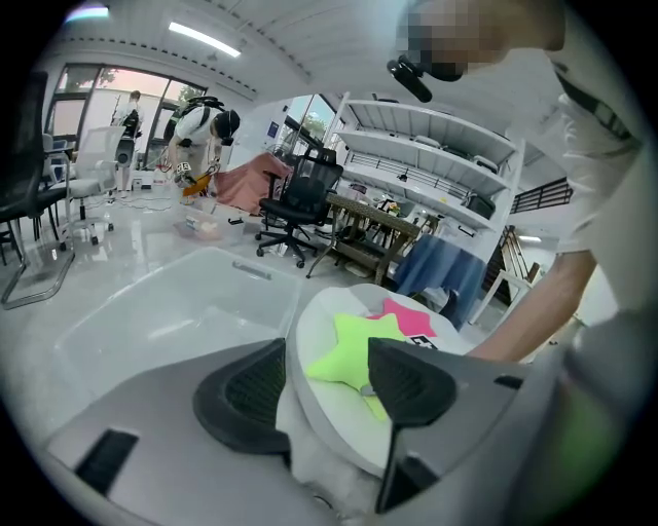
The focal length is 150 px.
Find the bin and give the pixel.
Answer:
[154, 307]

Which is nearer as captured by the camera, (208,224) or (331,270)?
(208,224)

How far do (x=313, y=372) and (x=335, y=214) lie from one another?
0.949 m

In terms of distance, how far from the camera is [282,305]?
2.024 feet

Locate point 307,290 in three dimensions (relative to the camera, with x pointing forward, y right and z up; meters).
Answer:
(1.082, -0.146, -0.204)

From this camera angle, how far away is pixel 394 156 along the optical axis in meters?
1.640

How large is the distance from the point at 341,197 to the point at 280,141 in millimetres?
5156

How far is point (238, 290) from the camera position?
23.63 inches

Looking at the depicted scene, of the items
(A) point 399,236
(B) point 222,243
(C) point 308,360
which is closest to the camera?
(C) point 308,360

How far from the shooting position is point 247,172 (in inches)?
49.23

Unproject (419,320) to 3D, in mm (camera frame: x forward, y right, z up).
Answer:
(625, 416, -267)

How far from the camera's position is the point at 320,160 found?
58.12 inches

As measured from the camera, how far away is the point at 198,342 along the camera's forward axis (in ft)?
1.481

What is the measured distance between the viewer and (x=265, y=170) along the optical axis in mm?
1264

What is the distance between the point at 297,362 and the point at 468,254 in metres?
1.015

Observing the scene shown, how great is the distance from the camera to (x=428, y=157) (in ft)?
4.157

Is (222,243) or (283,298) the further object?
(222,243)

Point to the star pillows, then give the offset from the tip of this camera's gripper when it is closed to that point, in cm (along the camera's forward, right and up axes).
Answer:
(350, 349), offset (29.0, 5.2, -19.6)

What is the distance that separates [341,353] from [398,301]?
0.621 meters
